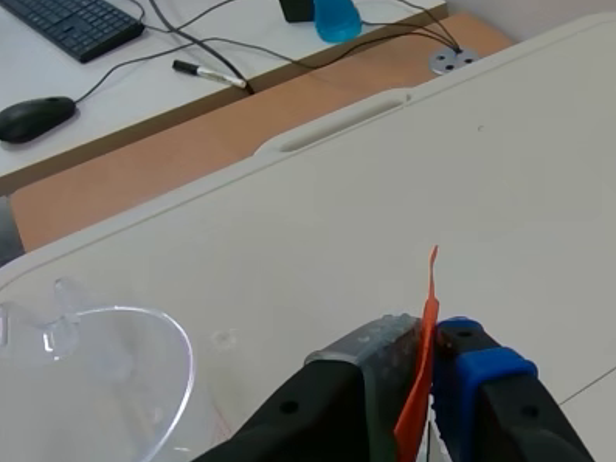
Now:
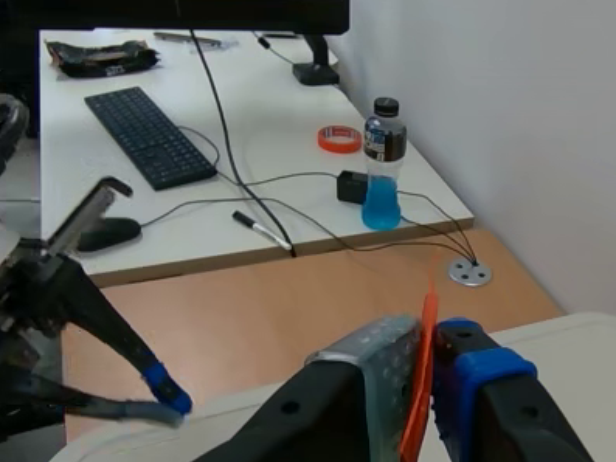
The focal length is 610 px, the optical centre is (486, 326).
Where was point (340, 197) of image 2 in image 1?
[289, 19]
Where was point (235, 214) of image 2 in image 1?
[174, 64]
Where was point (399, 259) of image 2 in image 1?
[370, 67]
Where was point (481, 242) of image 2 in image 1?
[461, 28]
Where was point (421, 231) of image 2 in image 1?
[389, 31]
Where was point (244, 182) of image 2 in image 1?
[175, 26]
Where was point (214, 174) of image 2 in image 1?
[143, 29]
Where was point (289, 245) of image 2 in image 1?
[243, 82]
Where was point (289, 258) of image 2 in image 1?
[247, 96]
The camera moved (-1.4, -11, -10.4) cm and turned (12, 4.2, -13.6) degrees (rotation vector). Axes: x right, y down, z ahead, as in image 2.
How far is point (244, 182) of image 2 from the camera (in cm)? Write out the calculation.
In image 1: (175, 26)
Lens distortion: small
With the camera's turn undone = (175, 26) rotated by (-12, -4.2, 13.6) degrees = (209, 99)
Parallax in y = 99 - 182 = -83 px
Pixels from centre = 99 - 326 = -227 px
Depth = (focal length · move down - pixels from centre · move ahead) / parallax = (610 · (-11) - (-227) · (-10.4)) / (-83) = (-6710 - 2360.8) / (-83) = -9070.8 / (-83) = 109.3 cm
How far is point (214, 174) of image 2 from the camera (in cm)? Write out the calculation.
In image 1: (143, 29)
Lens distortion: too large to triangulate
Depth by eye ≈ 109.0 cm
